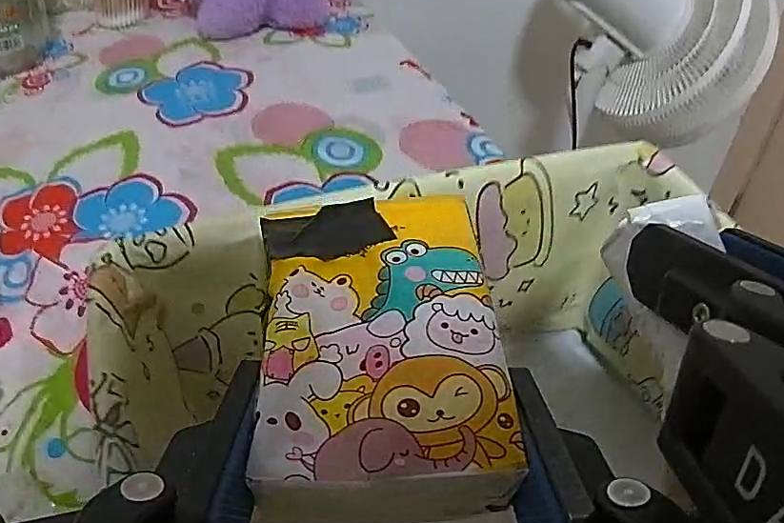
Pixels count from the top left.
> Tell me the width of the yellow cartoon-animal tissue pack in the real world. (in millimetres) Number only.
45
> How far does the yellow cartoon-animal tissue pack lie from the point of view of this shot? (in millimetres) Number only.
99
